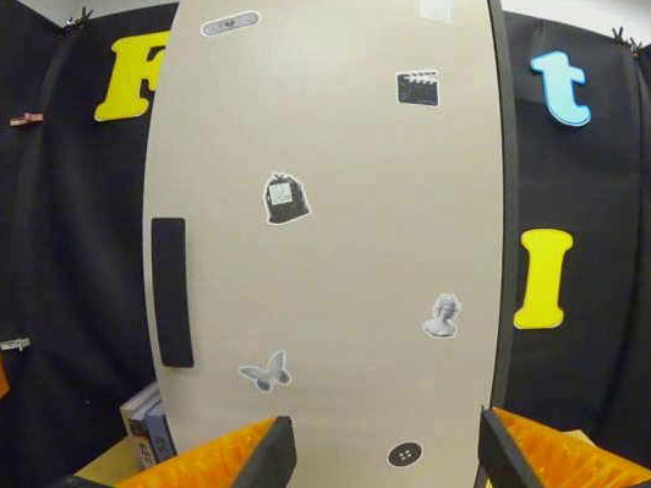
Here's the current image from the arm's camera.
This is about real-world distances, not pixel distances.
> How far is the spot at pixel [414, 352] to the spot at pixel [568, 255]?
Straight line: 0.793 m.
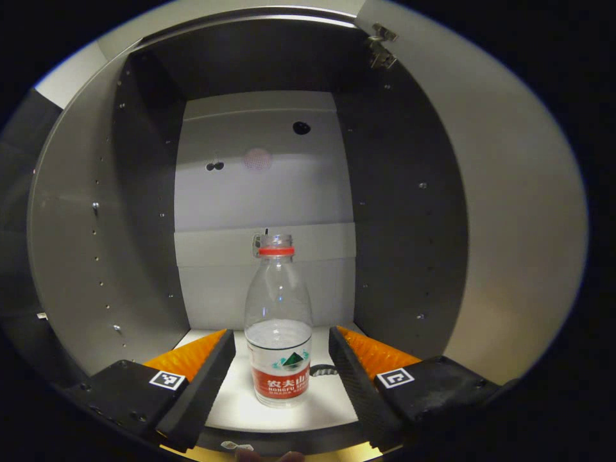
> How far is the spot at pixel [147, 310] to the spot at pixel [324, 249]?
Straight line: 0.327 m.
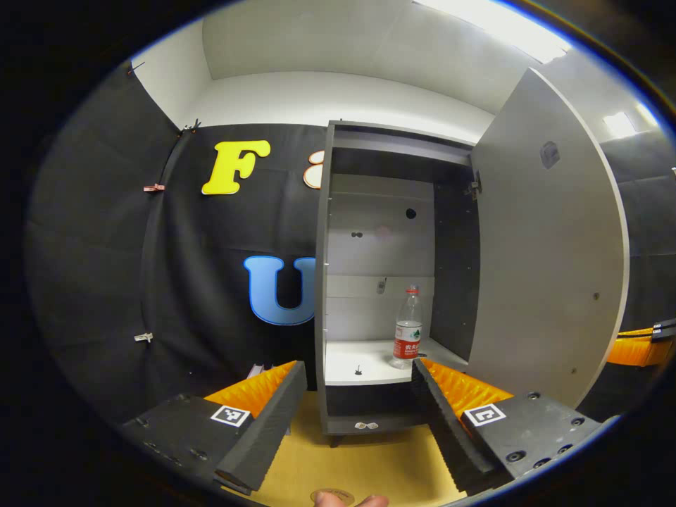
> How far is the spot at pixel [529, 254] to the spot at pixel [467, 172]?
Straight line: 0.318 m.
